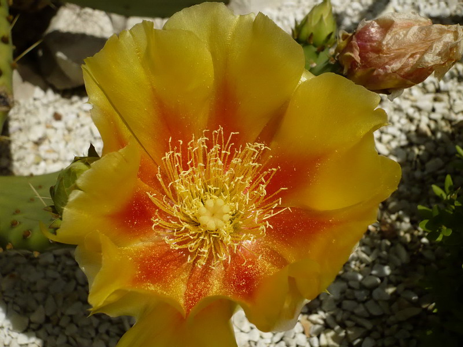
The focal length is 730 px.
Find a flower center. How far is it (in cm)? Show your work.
Pixel: (213, 197)
Endpoints: (184, 249), (246, 144)
Span in pixels = √((246 − 184)² + (249 − 144)²) = 122 px
Real span ≈ 3.2 cm
Distance from the camera = focal length × real span / span in pixels = 730 × 3.2 / 122 = 19.1 cm
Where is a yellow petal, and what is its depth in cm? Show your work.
Pixel: (245, 65)
Endpoints: (210, 3), (272, 116)
Span in pixels = √((272 − 210)² + (116 − 3)²) = 129 px
Real span ≈ 3.2 cm
Distance from the camera = focal length × real span / span in pixels = 730 × 3.2 / 129 = 18.1 cm
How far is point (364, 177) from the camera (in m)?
0.170
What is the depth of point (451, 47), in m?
0.184
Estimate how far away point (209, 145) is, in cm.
19.8
